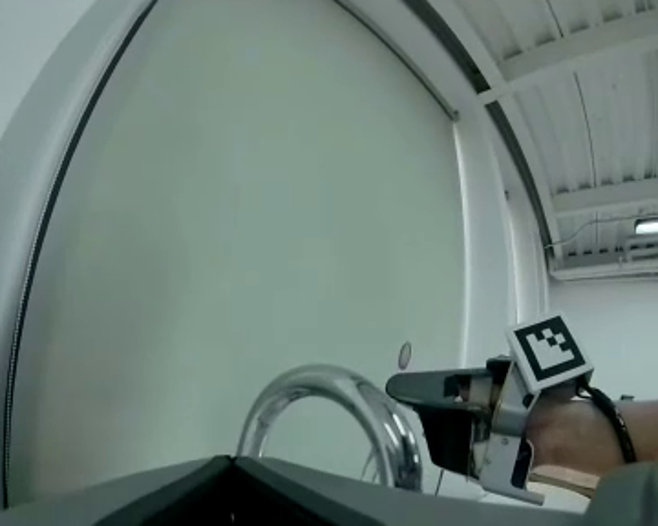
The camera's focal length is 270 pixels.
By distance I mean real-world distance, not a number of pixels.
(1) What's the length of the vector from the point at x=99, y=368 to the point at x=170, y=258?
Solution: 7.6 in
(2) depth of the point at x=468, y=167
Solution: 62.2 in
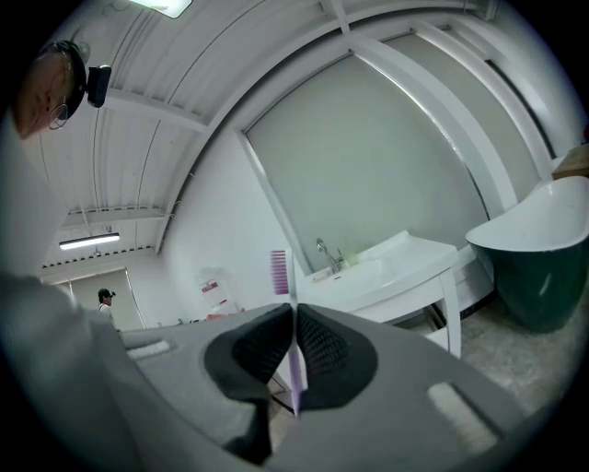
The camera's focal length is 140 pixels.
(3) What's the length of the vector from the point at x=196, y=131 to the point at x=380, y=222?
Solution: 85.1 in
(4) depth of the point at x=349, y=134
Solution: 36.7 in
